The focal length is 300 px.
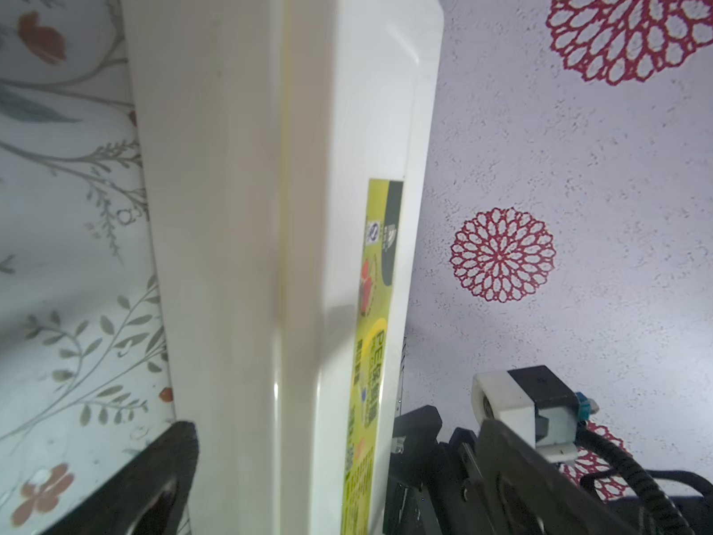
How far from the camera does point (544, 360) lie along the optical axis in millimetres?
590

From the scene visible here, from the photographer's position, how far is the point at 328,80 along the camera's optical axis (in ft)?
0.235

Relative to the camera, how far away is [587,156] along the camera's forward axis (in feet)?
1.535

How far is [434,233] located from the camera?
0.601m

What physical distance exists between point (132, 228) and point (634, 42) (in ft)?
1.992

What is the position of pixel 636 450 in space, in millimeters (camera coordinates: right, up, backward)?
(515, -314, -573)

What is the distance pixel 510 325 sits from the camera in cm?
59.8

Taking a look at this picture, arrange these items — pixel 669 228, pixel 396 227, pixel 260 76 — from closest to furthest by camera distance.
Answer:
pixel 260 76 < pixel 396 227 < pixel 669 228

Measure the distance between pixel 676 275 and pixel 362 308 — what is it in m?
0.601

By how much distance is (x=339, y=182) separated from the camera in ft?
0.271

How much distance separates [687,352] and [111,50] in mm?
754

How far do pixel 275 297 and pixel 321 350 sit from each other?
0.020 m

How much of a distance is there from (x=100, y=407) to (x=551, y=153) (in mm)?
594

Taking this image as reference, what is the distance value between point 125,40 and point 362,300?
12.3 centimetres

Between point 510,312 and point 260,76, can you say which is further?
point 510,312

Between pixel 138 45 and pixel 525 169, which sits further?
pixel 525 169

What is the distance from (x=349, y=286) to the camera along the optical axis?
100mm

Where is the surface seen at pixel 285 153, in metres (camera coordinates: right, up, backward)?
(-0.018, 0.026, -0.073)

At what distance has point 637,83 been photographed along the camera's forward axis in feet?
1.382

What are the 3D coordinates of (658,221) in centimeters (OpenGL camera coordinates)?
(44.6, 6.4, -45.8)

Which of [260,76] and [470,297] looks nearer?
[260,76]

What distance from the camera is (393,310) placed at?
0.446ft

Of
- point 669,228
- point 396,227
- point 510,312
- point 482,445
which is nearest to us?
point 482,445
